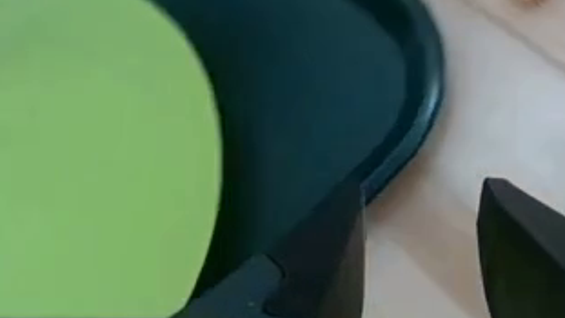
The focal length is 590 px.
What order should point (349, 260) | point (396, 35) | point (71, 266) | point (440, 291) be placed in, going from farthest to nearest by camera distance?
point (71, 266) → point (396, 35) → point (440, 291) → point (349, 260)

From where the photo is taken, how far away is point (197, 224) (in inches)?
11.23

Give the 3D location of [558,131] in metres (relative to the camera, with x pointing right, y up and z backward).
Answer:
(0.125, 0.012, -0.251)

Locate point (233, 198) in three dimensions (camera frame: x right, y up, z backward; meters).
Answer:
(-0.023, -0.019, -0.305)

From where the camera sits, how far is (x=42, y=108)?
14.34 inches

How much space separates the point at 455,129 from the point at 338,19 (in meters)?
0.088

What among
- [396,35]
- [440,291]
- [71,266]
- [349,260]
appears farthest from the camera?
[71,266]

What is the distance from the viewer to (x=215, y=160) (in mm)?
288

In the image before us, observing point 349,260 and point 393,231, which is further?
point 393,231

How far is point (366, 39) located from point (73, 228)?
7.22 inches

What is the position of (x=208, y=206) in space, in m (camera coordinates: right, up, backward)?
(-0.033, -0.021, -0.283)

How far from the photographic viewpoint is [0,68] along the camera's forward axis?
1.242 feet

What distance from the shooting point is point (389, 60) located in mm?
289

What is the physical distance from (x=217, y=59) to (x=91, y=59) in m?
0.077

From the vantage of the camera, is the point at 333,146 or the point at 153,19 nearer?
the point at 333,146

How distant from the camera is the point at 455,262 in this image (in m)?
0.256

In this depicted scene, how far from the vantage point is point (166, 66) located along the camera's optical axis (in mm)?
322

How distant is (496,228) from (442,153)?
186 millimetres

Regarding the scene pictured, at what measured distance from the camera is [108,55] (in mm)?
349

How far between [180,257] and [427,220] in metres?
0.115

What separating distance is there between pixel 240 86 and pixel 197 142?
42 millimetres

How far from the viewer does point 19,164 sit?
1.182 feet

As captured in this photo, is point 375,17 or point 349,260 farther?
point 375,17
